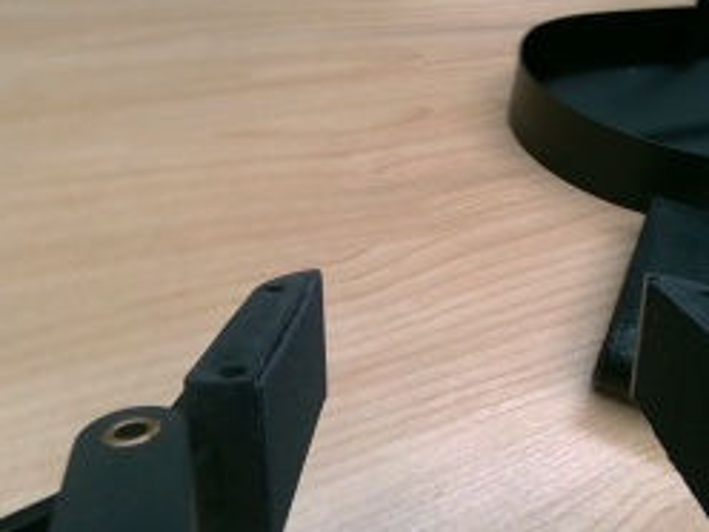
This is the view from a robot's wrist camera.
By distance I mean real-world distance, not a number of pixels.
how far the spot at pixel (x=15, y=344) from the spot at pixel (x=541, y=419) Approximately 15 centimetres.
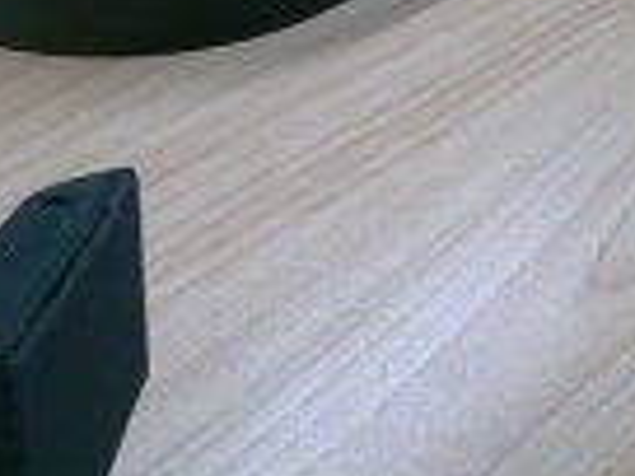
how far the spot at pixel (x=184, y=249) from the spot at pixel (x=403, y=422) Approximately 5 centimetres.
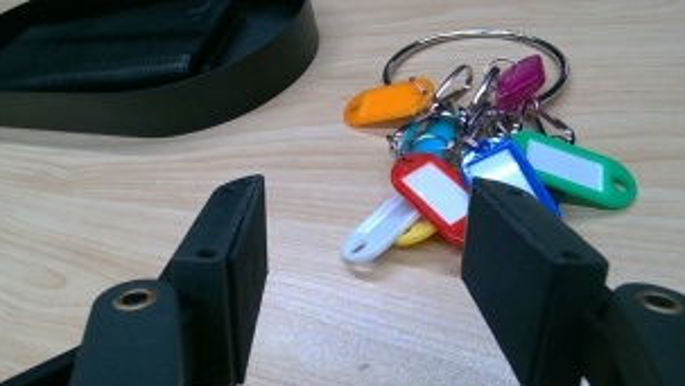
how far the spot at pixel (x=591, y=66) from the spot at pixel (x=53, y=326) Approximately 26 centimetres.
